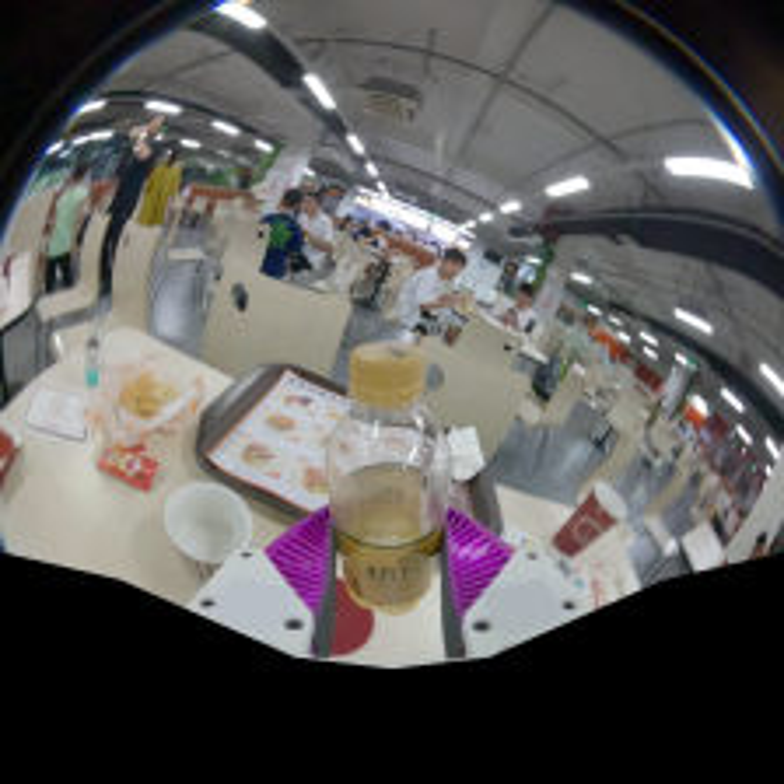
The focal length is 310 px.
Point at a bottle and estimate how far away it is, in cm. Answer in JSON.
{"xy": [386, 460], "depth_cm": 9.4}
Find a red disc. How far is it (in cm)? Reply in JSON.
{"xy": [355, 624], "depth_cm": 22.3}
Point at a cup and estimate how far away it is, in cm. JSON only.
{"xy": [208, 523], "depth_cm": 23.0}
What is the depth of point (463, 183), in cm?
571.2
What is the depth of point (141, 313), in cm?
84.8
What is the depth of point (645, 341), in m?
5.743
